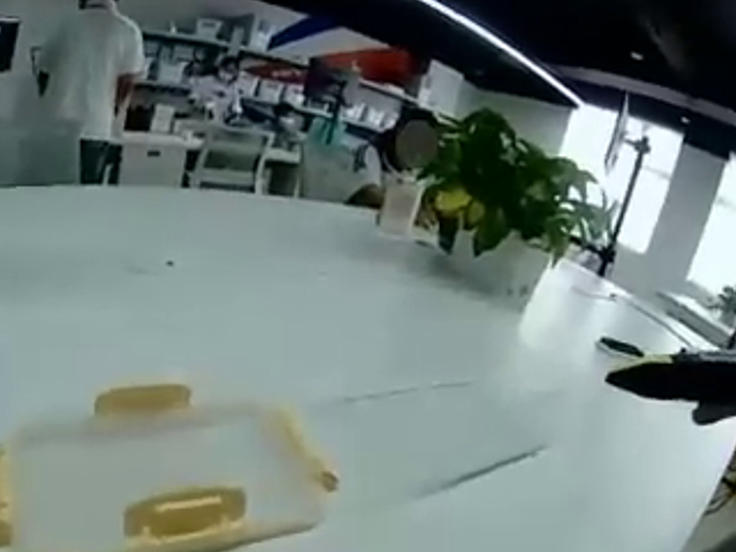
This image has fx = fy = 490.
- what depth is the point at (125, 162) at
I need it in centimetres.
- about 280.0cm
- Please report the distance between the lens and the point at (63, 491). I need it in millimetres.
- about 204mm
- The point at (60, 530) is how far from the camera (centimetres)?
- about 18.0cm
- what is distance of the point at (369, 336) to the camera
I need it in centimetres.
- about 52.2cm
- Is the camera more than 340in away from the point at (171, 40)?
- no
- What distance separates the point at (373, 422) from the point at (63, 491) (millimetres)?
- about 231mm
